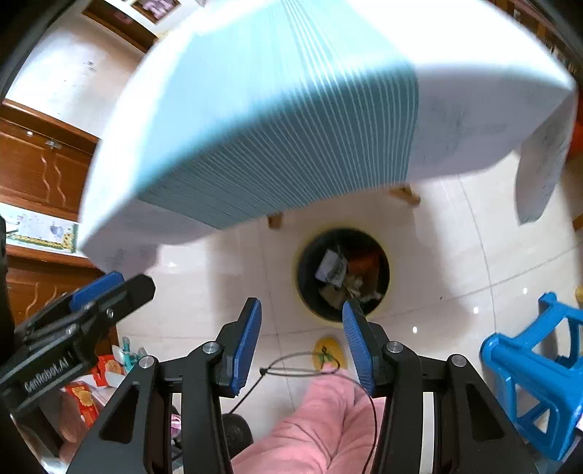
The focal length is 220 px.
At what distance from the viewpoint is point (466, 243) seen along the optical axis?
59.8cm

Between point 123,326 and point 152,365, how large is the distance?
1838 mm

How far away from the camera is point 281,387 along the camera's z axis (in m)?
0.769

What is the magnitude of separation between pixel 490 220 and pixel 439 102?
74.2cm

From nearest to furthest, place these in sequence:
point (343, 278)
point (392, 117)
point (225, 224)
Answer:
point (392, 117), point (225, 224), point (343, 278)

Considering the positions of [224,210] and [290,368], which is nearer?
[224,210]

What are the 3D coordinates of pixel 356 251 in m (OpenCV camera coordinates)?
(0.163, 0.002, 0.629)

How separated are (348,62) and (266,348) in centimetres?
88.5

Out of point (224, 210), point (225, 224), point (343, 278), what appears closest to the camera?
point (224, 210)

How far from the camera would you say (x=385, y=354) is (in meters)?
0.073

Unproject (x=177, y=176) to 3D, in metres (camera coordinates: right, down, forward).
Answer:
(-0.097, -0.059, 0.152)

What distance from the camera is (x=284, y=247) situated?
2.773 ft

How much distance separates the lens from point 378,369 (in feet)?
0.226

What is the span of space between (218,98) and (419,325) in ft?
2.466

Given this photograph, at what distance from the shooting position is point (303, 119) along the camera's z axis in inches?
4.71

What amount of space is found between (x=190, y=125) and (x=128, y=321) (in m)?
1.698

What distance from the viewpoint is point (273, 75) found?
0.409 feet

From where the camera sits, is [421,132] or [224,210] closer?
[421,132]

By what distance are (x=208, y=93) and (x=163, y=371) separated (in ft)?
0.665

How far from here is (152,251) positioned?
34.6 cm

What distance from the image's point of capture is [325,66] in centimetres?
11.0

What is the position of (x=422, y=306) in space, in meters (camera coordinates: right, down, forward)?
(0.396, 0.179, 0.628)

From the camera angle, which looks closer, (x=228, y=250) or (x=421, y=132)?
(x=421, y=132)
